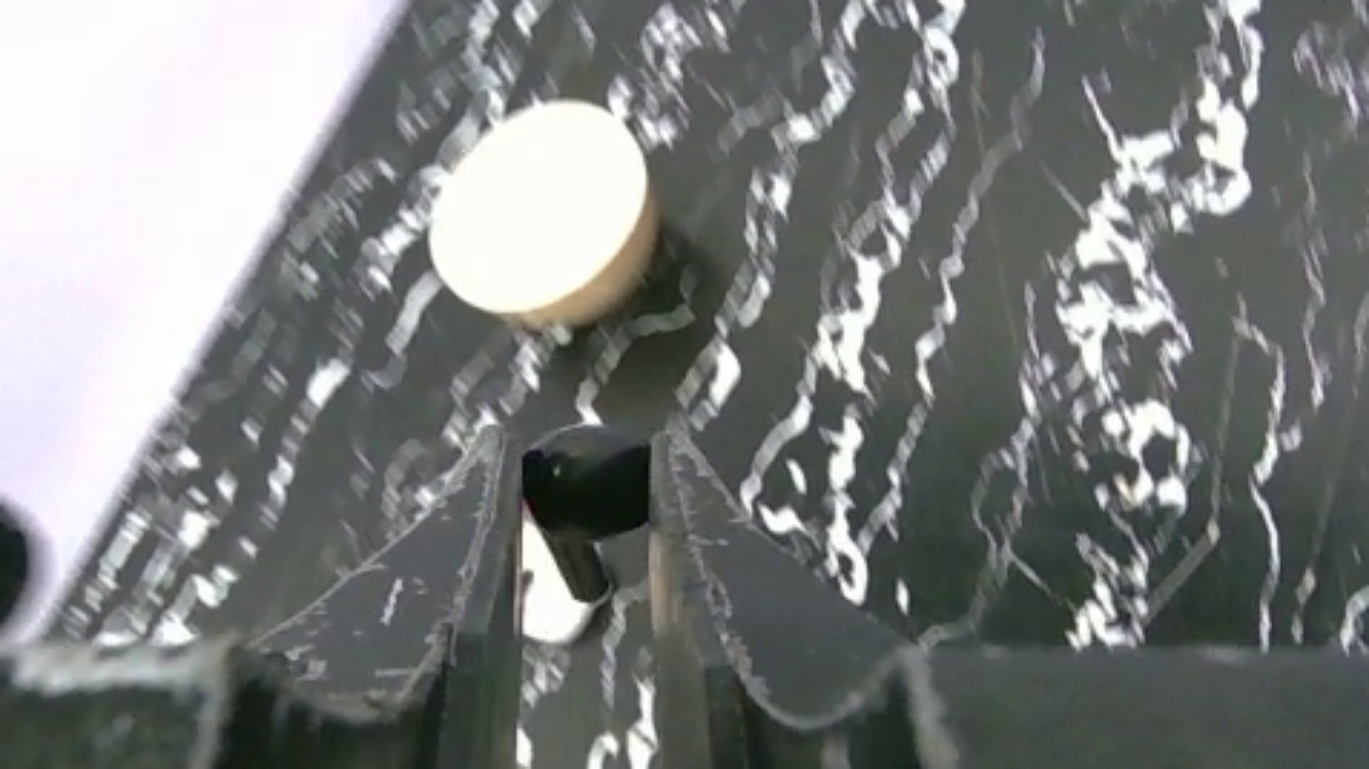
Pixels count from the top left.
Input: Give the depth of the cream round puck at pixel column 543, row 216 relative to the camera. No need to be exact. Don't use digits.
Output: Fifty-five centimetres
Input: What gripper opening do I need for the cream round puck at pixel column 543, row 216? No need to be exact. Don't use digits.
Output: Eleven centimetres
